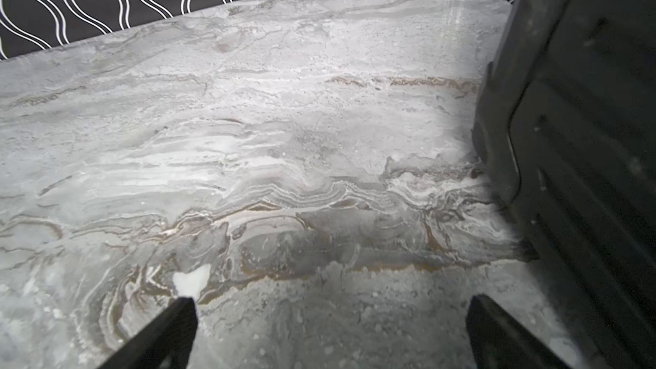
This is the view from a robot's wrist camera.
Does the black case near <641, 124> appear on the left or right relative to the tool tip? right
